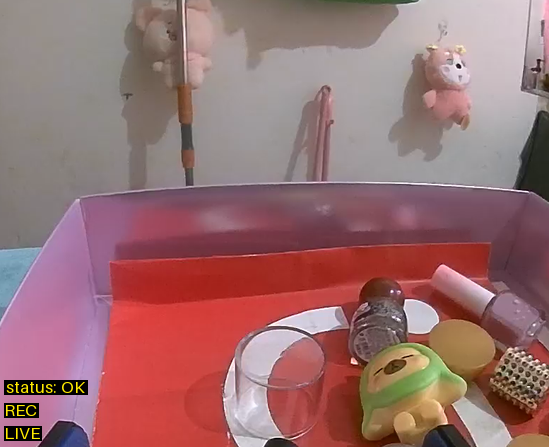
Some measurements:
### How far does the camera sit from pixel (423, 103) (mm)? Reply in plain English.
That's 1256 mm.

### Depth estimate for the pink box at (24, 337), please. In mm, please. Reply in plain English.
The depth is 140 mm.

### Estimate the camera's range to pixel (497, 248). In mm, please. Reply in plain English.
Somewhere near 303 mm.

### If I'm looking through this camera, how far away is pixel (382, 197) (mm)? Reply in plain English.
I'd estimate 270 mm.

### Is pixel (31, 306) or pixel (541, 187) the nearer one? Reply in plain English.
That's pixel (31, 306).

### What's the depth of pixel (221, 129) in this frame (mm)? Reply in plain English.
Approximately 1206 mm.

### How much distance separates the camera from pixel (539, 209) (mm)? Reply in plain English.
Approximately 278 mm.

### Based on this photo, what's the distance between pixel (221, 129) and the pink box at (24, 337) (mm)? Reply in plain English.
They're about 1111 mm apart.

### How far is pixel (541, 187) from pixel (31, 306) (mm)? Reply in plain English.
Close to 1525 mm.

